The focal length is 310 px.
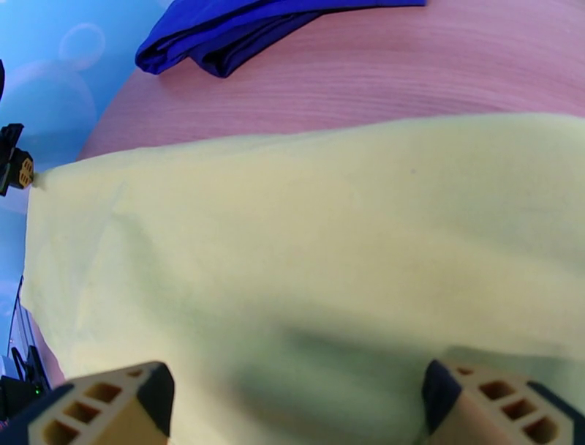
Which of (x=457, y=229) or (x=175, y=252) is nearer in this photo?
(x=457, y=229)

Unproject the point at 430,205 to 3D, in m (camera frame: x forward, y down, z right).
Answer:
(0.116, -0.010, 0.053)

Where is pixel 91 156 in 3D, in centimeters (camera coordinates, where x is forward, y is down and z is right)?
(34.6, -10.2, -29.5)

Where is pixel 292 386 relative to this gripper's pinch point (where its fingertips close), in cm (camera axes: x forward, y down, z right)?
(2.4, 1.5, -0.5)

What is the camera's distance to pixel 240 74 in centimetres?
23.0

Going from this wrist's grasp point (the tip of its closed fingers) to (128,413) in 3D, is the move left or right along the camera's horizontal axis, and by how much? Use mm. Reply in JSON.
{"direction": "left", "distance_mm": 45}

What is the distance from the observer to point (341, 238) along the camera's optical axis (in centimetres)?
13.1

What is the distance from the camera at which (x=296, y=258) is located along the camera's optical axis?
13.7 centimetres

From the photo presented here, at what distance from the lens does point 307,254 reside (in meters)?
0.14

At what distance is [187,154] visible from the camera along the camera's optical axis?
0.20 metres

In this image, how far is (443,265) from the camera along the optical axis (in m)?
0.11

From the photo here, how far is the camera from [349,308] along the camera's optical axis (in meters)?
0.12

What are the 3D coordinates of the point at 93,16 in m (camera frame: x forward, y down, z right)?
(0.361, -0.413, -0.402)

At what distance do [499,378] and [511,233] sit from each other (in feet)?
0.18

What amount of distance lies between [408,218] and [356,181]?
1.16 inches

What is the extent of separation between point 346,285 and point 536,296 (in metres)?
0.08

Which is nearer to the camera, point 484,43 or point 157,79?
point 484,43

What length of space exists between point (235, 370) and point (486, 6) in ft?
0.96

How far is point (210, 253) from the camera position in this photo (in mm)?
160

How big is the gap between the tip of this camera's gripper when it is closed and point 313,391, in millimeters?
24

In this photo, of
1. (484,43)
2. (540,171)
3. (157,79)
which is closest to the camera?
(540,171)

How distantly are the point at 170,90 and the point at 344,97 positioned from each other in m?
0.22

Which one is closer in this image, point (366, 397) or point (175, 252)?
point (366, 397)

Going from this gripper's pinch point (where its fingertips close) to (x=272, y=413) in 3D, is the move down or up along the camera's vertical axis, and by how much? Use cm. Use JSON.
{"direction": "down", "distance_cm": 2.8}

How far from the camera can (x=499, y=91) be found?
0.405 ft

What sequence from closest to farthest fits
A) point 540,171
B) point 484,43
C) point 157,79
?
1. point 540,171
2. point 484,43
3. point 157,79

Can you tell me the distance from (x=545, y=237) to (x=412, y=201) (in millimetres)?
60
